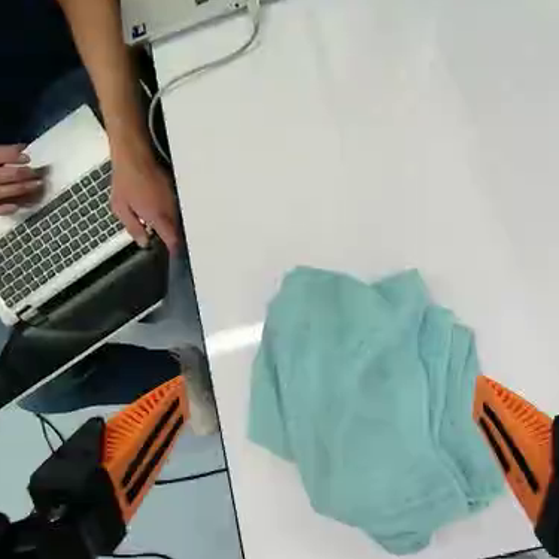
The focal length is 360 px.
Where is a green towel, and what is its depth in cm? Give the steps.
Location: (364, 367)
Edges: (299, 470), (458, 325)
Apparent size = sqrt((458 - 299)**2 + (470 - 325)**2) = 215 px
Real size ~ 16.4 cm
Depth = focal length * real size / apparent size = 360 * 16.4 / 215 = 27.5 cm
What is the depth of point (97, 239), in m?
0.556
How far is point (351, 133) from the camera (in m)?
0.349
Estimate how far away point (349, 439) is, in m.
0.243
